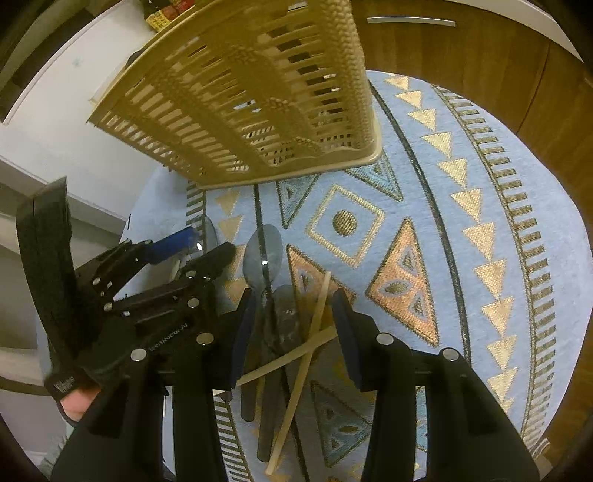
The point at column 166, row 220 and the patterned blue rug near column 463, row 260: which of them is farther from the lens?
The more distant is the point at column 166, row 220.
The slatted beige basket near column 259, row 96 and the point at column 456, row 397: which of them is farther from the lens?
The more distant is the slatted beige basket near column 259, row 96.
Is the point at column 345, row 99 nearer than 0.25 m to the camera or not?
Yes
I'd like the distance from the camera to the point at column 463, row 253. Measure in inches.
Around 4.8 in.
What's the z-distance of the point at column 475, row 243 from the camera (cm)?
I'd say 11.9 cm.
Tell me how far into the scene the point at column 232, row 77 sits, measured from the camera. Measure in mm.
Approximately 86 mm.
